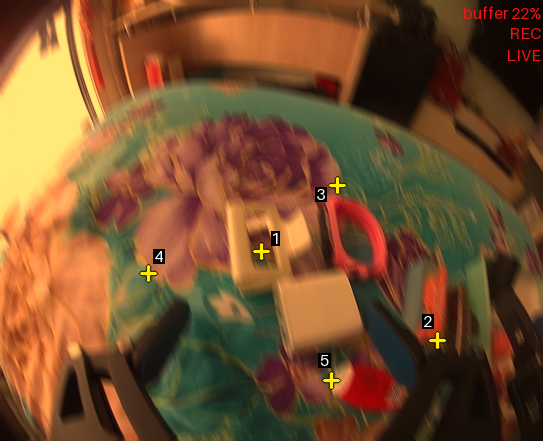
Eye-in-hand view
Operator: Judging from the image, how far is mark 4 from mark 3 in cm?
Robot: 17.3
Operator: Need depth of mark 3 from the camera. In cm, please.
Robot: 18.1
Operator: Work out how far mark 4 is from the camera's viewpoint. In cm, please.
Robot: 12.6
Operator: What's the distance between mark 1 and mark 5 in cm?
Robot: 9.9
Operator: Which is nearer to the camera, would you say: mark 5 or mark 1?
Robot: mark 5
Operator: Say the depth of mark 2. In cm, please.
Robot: 10.3
